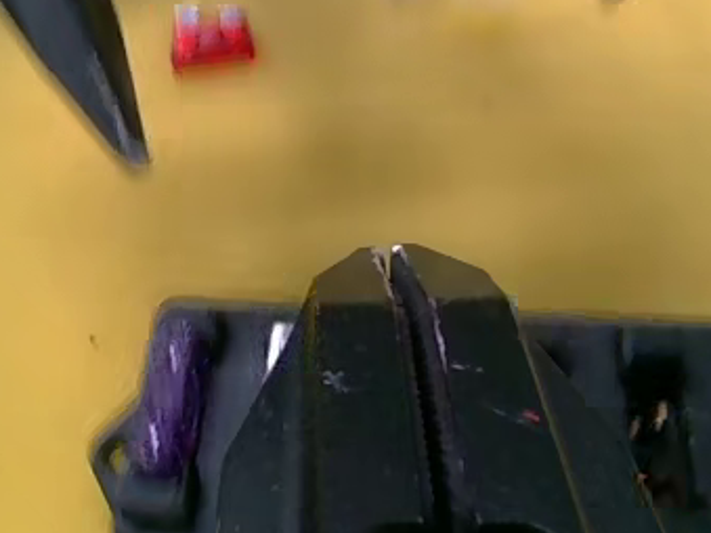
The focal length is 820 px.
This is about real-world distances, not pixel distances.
Measured point to point, point 168,414 and point 170,271 are 4.7 cm apart.
The distance separating point 707,131 and point 242,187 is roughly 9.0 cm.
Measured from the camera, the closer of point 168,414 and point 391,112 is point 168,414.
As the crow flies, point 380,120 to point 273,445 is 10.8 cm.
